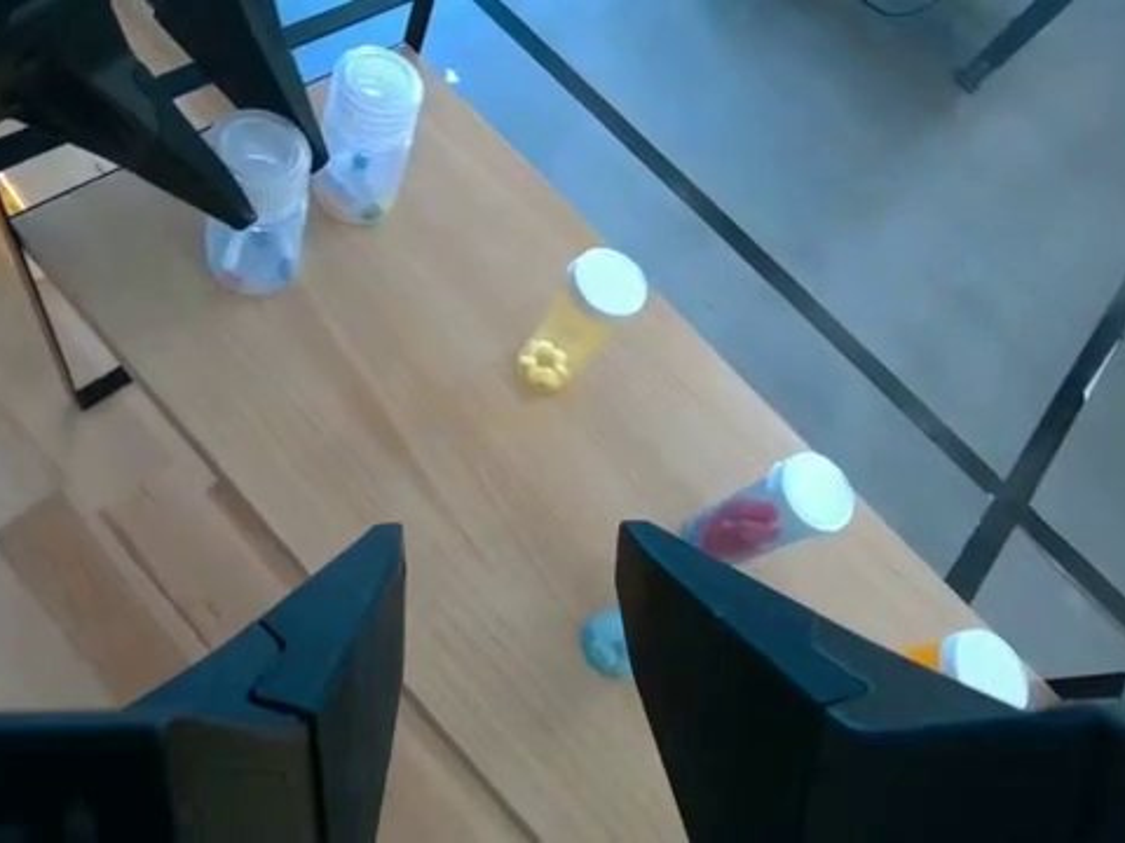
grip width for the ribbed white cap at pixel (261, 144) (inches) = 1.0
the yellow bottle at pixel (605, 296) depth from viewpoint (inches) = 9.9
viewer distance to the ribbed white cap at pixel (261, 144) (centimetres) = 23.9
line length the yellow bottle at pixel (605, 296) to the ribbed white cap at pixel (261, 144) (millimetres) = 121
